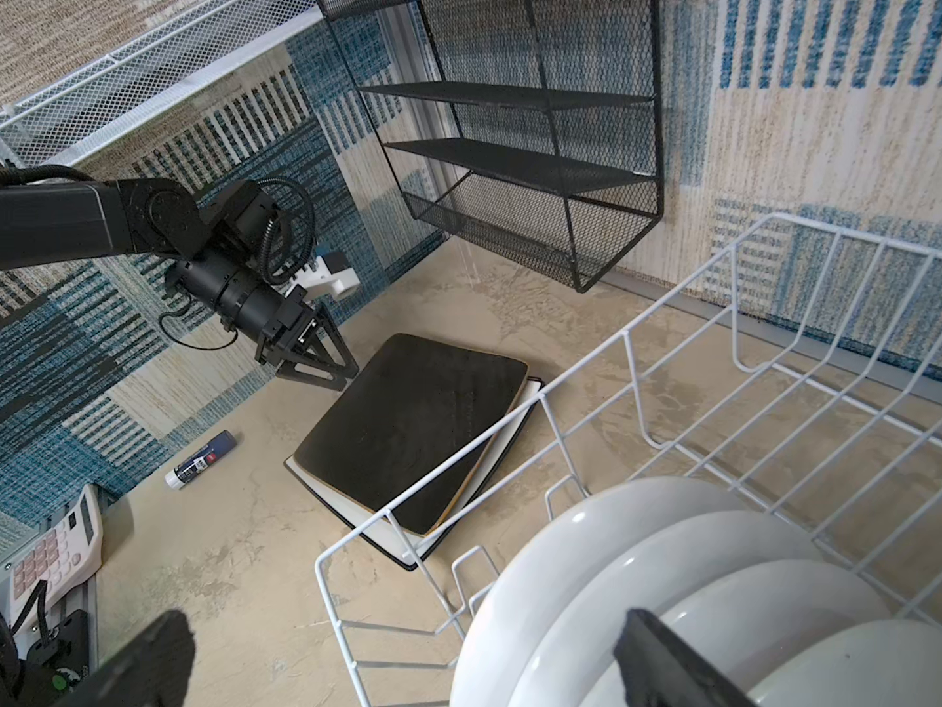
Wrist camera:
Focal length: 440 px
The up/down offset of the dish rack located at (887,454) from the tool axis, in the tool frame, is 10.0 centimeters down.
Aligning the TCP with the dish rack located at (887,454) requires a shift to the right.
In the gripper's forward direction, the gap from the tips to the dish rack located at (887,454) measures 20.6 centimeters.
